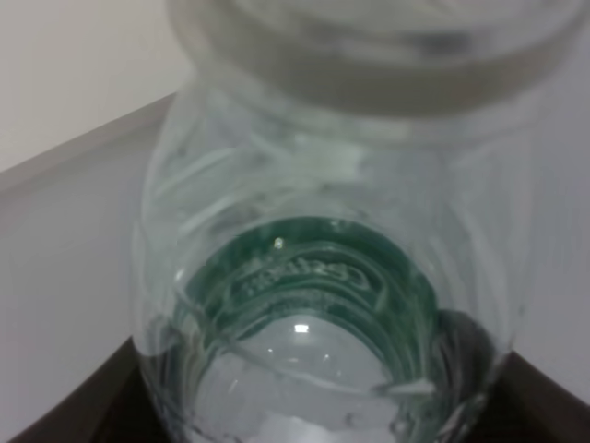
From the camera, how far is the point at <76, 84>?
0.288 metres
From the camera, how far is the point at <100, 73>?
0.290 metres
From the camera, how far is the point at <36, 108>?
0.286 metres
